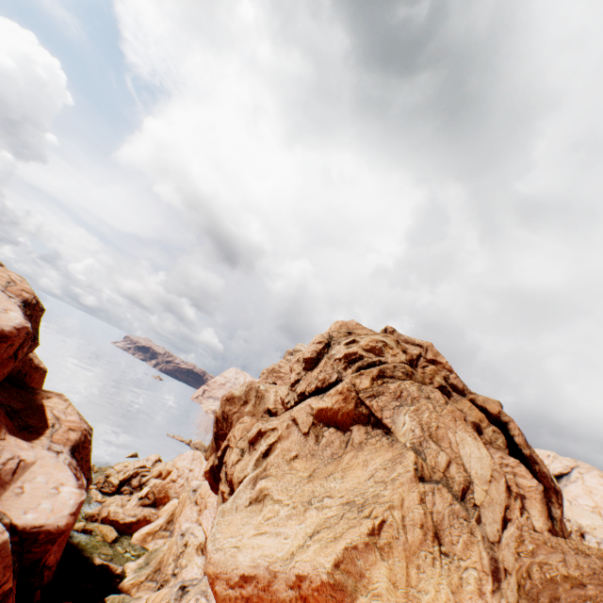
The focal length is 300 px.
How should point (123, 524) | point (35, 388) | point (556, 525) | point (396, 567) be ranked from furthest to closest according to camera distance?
point (123, 524) > point (35, 388) > point (556, 525) > point (396, 567)

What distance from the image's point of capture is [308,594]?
15.6m

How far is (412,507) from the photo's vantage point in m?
19.2

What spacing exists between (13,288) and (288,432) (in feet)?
102

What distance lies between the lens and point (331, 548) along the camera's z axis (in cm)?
1673

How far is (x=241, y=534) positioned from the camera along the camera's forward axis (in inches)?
722

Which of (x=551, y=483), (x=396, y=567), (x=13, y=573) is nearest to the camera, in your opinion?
(x=396, y=567)

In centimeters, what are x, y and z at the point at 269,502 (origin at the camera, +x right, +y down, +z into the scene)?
(-210, 1335, 2002)

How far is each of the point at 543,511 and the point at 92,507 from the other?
54.0 m

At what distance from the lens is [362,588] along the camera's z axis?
16.1 m

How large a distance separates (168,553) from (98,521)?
14435 millimetres

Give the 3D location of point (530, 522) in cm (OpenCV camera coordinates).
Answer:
(1722, 1658, 2262)

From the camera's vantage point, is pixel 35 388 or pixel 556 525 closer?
pixel 556 525

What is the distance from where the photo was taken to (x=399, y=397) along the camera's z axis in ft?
86.2

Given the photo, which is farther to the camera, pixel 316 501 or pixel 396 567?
pixel 316 501

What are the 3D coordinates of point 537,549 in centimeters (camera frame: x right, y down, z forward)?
(1577, 1658, 2014)

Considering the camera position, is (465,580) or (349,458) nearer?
(465,580)

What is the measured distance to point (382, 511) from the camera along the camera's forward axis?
1862 cm

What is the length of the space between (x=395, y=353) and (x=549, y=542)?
16.9 m

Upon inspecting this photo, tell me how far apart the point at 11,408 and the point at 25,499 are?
26.2ft

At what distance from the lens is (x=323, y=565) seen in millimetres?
15898

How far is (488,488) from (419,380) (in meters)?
10.4

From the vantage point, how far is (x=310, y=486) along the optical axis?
20953mm
